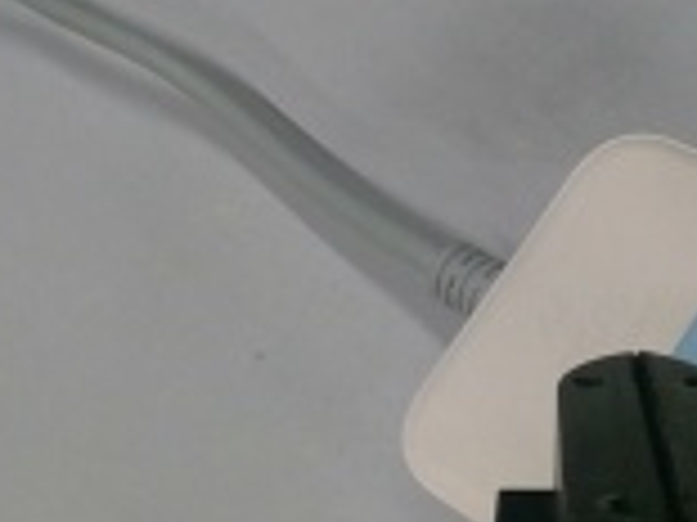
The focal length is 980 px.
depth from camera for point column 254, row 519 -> 18.9 centimeters
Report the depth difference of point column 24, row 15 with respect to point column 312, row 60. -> 5.5 centimeters
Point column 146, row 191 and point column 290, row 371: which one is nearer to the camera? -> point column 290, row 371
